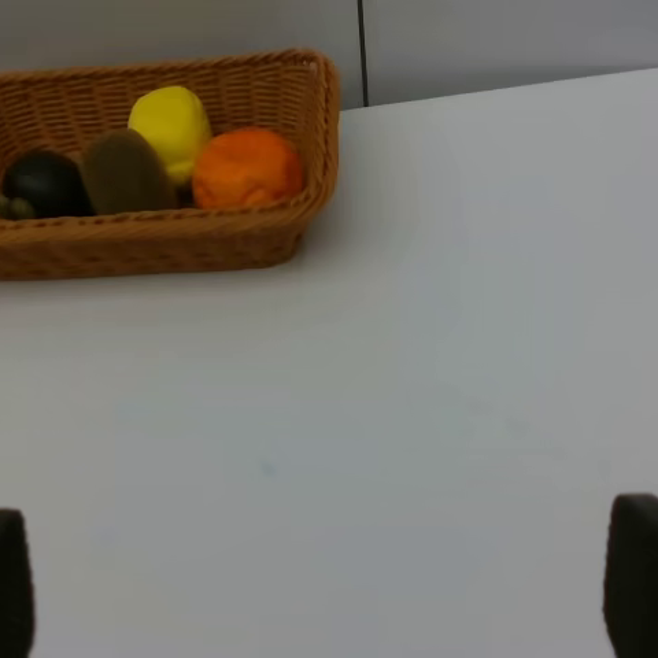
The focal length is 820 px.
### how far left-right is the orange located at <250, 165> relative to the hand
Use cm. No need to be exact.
3 centimetres left

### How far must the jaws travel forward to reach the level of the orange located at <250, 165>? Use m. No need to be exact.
0.42 metres

